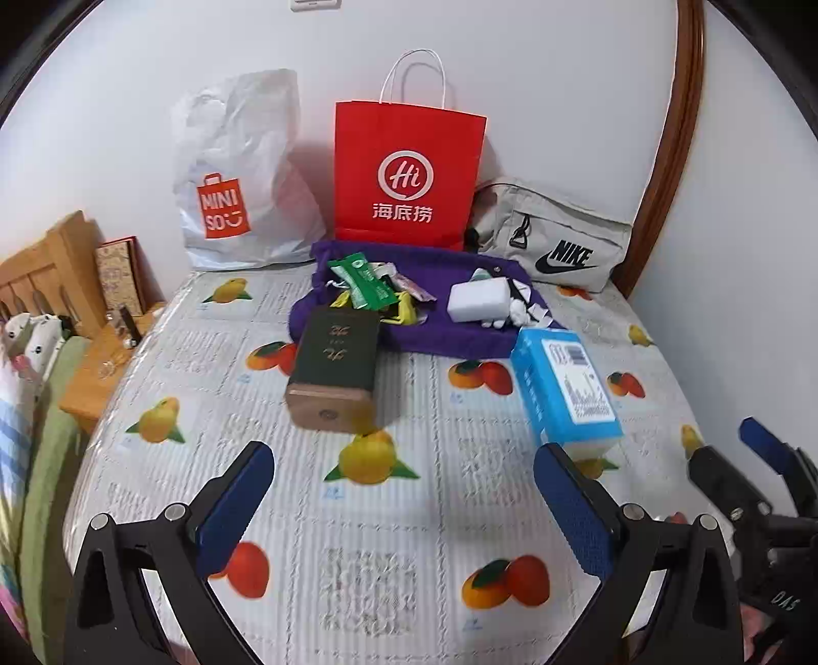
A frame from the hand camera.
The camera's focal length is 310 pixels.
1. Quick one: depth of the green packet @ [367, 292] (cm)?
39.1 centimetres
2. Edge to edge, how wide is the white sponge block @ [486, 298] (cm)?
5.4 centimetres
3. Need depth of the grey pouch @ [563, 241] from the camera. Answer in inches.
19.5 inches
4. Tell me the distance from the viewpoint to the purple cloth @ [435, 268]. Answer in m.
0.525 metres
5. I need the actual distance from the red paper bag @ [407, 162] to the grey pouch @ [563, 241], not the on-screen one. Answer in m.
0.308 metres
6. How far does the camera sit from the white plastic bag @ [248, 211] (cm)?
37.8 centimetres
